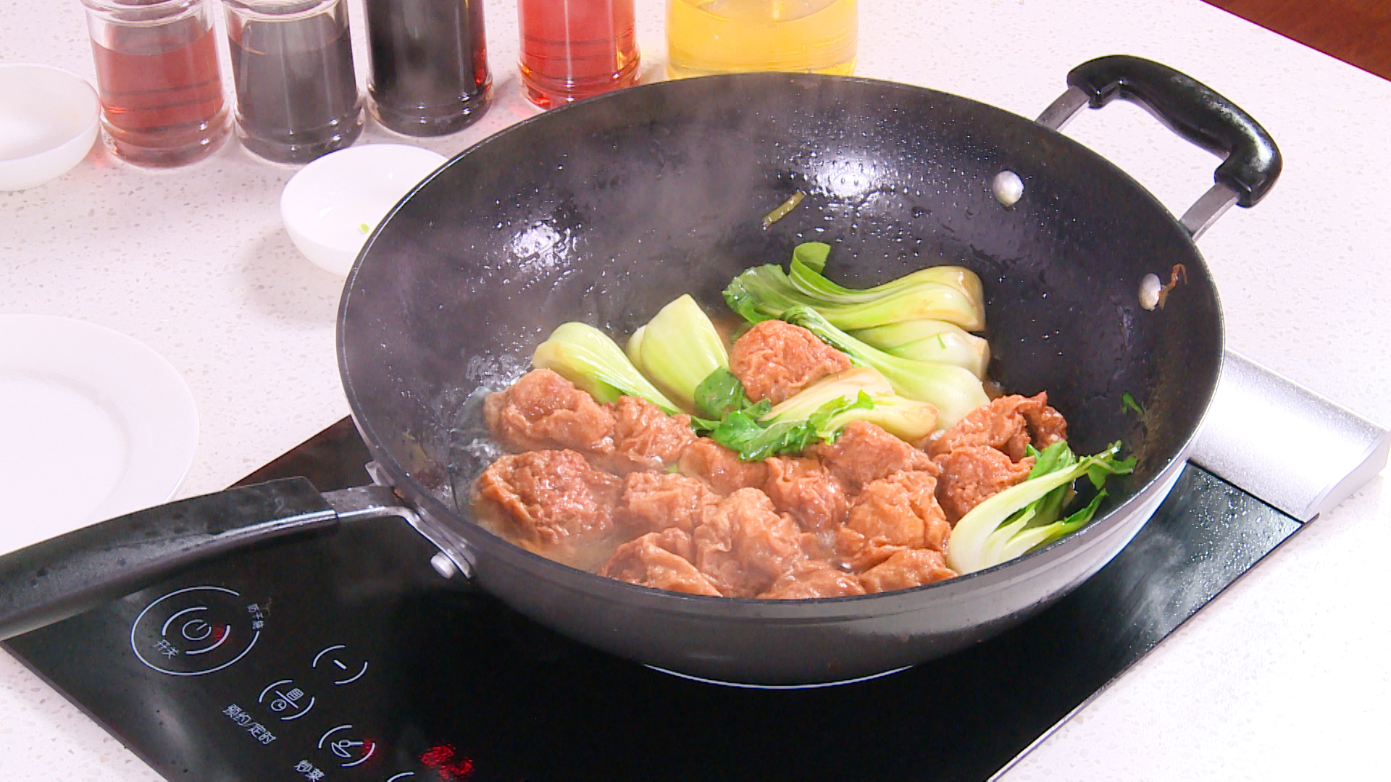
**Question:** Give the 3D distance separating the white plate at 349,198 and the wok rim at 760,608. (in centimeters) Answer in a sentence.
**Answer:** The straight-line distance between the white plate at 349,198 and the wok rim at 760,608 is 35.2cm.

**Question:** Give the 3D distance separating the circular touch control at 196,631 and the black pan handle at 1184,122. (in centimeters) Answer in a sentence.
**Answer:** The straight-line distance between the circular touch control at 196,631 and the black pan handle at 1184,122 is 42.0cm.

**Question:** Give the 3D distance separating the green vegetable at 855,303 and pixel 740,521. (in centimeters) Answer in a sentence.
**Answer:** The straight-line distance between the green vegetable at 855,303 and pixel 740,521 is 16.0cm.

**Question:** Give the 3D distance separating pixel 424,237 and pixel 692,400. (in centimeters) Answer in a sentence.
**Answer:** The straight-line distance between pixel 424,237 and pixel 692,400 is 12.7cm.

**Question:** Taking 80cm as the threshold, is the wok rim at 760,608 beyond it from the camera? Answer yes or no.
**Answer:** No

